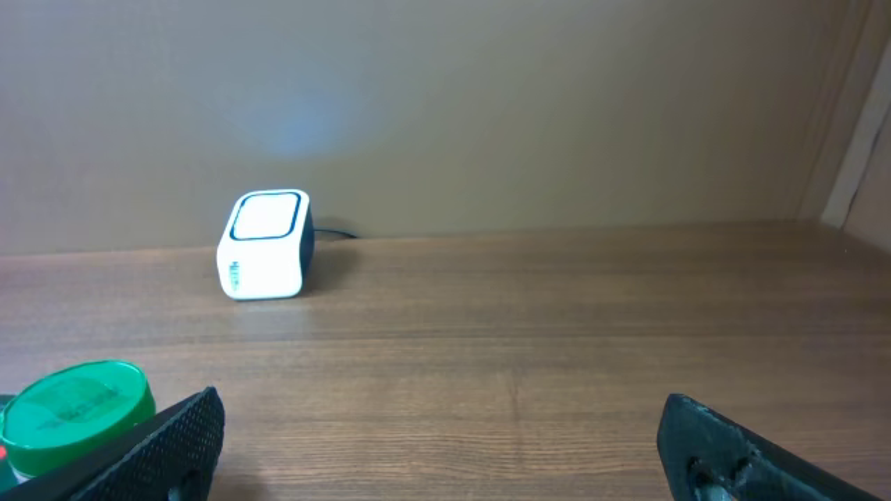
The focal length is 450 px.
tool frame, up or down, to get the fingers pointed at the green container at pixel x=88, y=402 Go down.
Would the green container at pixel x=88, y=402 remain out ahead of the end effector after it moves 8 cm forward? Yes
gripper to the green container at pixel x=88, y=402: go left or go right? I'd say left.
